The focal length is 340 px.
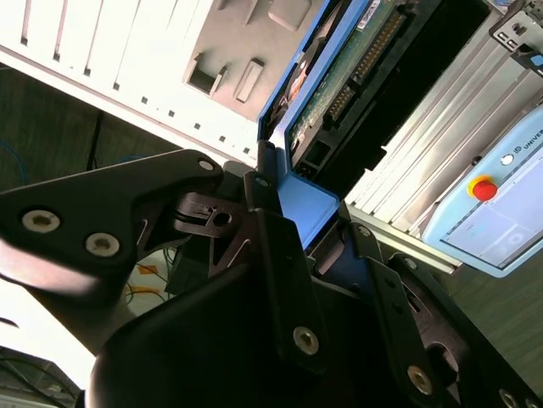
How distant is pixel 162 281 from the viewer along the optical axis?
1535 mm

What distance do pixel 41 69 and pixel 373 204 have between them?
20.62 inches

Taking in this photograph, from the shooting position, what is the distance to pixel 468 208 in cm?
51.2

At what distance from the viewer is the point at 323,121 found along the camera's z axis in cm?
12.9

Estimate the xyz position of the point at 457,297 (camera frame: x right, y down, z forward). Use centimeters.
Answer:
(103.4, 53.0, 184.2)

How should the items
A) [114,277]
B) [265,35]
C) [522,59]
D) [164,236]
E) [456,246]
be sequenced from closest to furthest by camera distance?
[114,277] < [164,236] < [522,59] < [265,35] < [456,246]

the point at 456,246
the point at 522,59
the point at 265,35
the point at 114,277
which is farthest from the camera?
the point at 456,246

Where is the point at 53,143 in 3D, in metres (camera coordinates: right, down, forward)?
(-0.893, -0.241, 1.363)

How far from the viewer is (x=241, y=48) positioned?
1.378 feet

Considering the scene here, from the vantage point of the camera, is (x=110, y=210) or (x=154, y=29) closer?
(x=110, y=210)

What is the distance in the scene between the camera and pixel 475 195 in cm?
47.9

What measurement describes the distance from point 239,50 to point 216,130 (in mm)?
117

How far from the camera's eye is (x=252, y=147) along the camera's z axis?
0.505 meters

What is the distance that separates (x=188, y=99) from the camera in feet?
1.532

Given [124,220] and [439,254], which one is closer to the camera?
[124,220]

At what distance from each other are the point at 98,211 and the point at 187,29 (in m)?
0.415

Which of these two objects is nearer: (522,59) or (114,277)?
(114,277)

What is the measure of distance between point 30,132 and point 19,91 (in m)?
0.162

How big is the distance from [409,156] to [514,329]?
6.885 ft

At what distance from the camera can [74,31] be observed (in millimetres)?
422

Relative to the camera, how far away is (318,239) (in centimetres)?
14.1

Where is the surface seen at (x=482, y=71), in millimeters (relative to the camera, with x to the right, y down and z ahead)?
(283, -174, 445)

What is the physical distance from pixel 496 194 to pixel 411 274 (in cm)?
48.1
